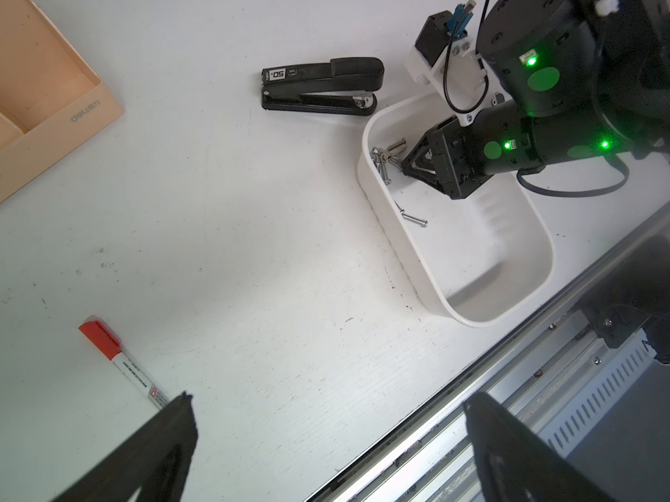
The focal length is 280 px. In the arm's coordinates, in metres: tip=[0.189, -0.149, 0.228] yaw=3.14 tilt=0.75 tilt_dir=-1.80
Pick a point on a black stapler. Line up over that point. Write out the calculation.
Black stapler: at (318, 84)
Where the gripper would land: (293, 351)
Offset right in the image ~ 0.021 m
Offset up in the image ~ 0.291 m
Image right, in the arm's axes = (cos(yaw), sin(yaw)) = (cos(3.14), sin(3.14)) = (-1.000, 0.002)
Image up, in the arm's axes = (-sin(yaw), cos(yaw)) = (-0.002, -1.000)
Move = offset right * image right + offset up * image up = 0.021 * (-1.000, 0.002) + 0.291 * (-0.002, -1.000) = (-0.022, -0.291) m
Target = tip + move = (0.189, -0.149) + (-0.022, -0.291) = (0.167, -0.440) m
Distance to move = sqrt((-0.022)**2 + (-0.291)**2) = 0.292 m
Lined up to begin with (within 0.02 m)? 0.292 >= 0.02, so no
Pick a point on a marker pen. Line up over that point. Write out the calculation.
Marker pen: at (124, 360)
Where the gripper would land: (293, 351)
Offset right in the image ~ -0.161 m
Offset up in the image ~ -0.004 m
Image right, in the arm's axes = (cos(yaw), sin(yaw)) = (cos(3.14), sin(3.14)) = (-1.000, 0.002)
Image up, in the arm's axes = (-sin(yaw), cos(yaw)) = (-0.002, -1.000)
Move = offset right * image right + offset up * image up = -0.161 * (-1.000, 0.002) + (-0.004) * (-0.002, -1.000) = (0.161, 0.004) m
Target = tip + move = (0.189, -0.149) + (0.161, 0.004) = (0.350, -0.145) m
Distance to move = sqrt(0.161**2 + 0.004**2) = 0.161 m
Lined up to begin with (within 0.02 m)? 0.161 >= 0.02, so no
